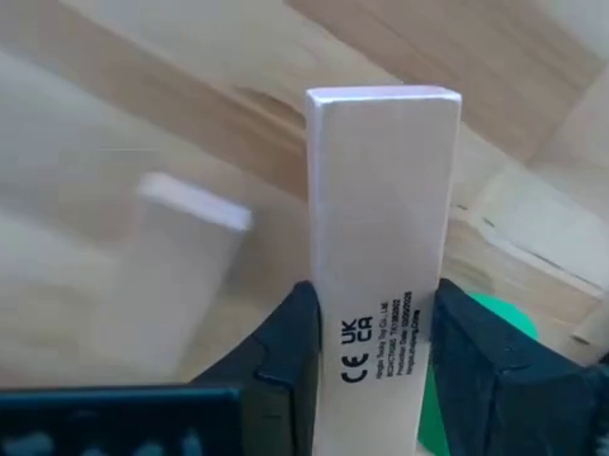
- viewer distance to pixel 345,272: 9.1 centimeters
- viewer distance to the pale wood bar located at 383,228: 8.7 centimeters
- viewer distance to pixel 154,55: 11.3 centimeters
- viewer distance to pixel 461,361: 7.6 centimeters
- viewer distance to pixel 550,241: 15.7 centimeters
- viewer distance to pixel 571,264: 16.4 centimeters
